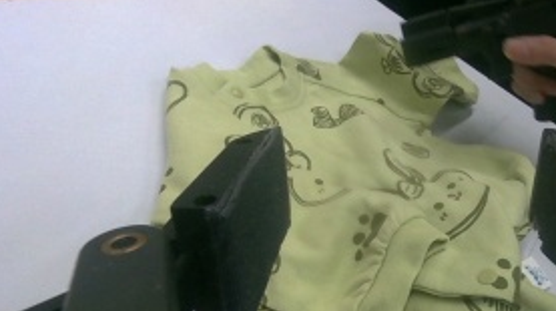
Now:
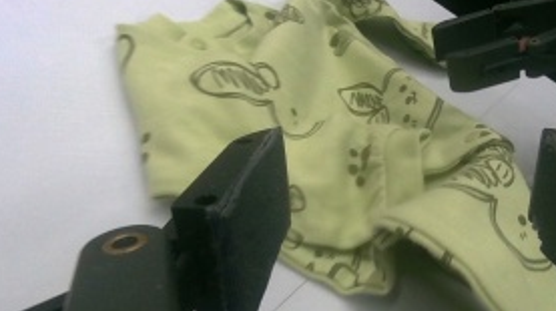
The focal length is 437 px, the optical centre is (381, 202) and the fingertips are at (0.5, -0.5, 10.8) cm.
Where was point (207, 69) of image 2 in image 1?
[241, 116]
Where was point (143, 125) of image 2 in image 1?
[170, 161]
